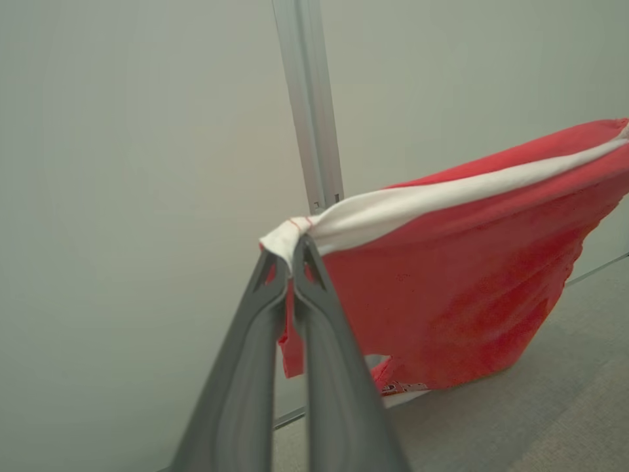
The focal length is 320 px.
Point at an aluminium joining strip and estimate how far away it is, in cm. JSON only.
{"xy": [312, 131], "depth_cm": 49.6}
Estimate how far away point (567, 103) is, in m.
0.640
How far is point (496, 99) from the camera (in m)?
0.587
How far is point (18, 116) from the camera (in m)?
0.392
